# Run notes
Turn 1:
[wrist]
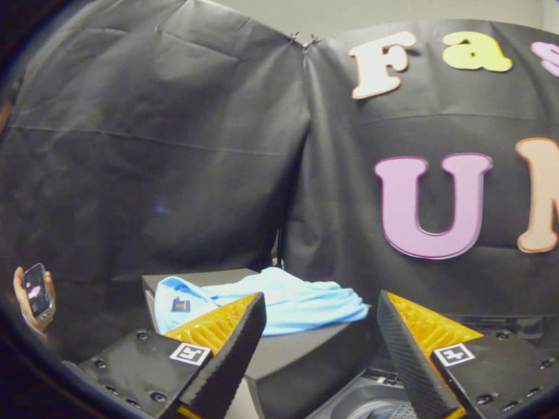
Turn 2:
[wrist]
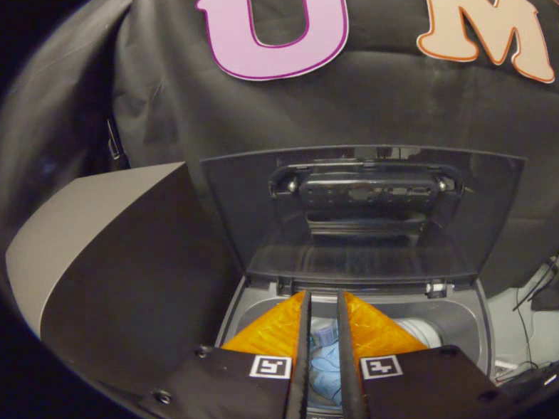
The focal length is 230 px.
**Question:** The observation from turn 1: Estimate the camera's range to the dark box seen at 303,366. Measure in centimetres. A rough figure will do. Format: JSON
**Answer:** {"answer_cm": 21}

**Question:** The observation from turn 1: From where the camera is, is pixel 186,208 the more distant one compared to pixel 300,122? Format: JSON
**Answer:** {"answer": false}

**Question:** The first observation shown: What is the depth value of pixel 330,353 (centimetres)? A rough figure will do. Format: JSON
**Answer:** {"answer_cm": 26}

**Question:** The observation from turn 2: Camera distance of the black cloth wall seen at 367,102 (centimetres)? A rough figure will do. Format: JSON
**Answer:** {"answer_cm": 32}

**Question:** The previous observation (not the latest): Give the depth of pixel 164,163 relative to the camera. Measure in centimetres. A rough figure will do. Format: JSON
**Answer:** {"answer_cm": 53}

